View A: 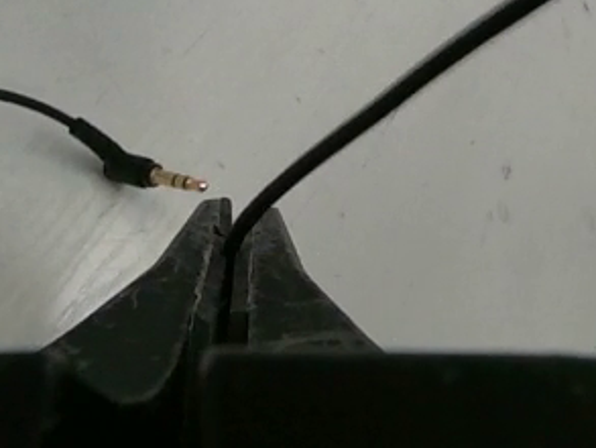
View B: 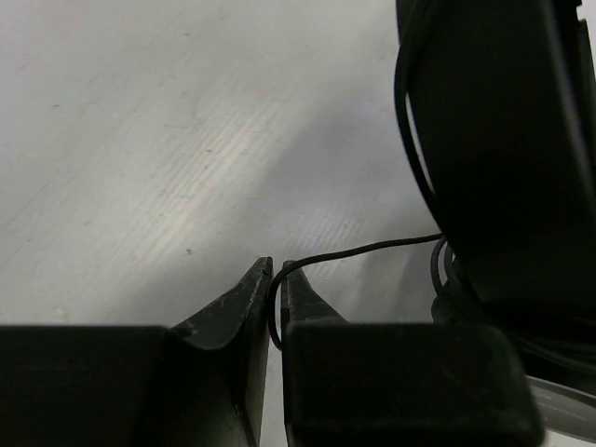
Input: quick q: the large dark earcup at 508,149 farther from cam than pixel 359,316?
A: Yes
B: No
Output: B
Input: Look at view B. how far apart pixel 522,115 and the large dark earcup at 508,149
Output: 0.6 centimetres
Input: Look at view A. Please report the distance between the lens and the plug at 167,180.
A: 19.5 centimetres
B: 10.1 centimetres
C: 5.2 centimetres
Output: A
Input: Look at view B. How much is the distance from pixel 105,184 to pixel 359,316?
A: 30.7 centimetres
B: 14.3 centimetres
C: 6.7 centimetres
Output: B
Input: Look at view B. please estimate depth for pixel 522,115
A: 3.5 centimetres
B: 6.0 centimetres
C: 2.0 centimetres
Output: B
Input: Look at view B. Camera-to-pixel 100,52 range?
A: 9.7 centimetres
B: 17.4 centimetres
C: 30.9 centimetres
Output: B
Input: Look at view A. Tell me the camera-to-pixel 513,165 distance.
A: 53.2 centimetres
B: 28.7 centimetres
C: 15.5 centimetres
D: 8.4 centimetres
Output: B
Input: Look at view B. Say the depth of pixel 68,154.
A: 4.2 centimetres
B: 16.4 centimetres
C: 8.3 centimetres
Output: B
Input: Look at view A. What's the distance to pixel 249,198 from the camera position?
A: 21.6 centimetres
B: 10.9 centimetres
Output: A
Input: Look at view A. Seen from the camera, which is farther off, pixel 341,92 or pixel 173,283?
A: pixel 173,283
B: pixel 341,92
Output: B
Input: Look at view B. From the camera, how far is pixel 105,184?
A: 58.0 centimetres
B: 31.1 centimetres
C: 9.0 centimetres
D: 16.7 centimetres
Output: D
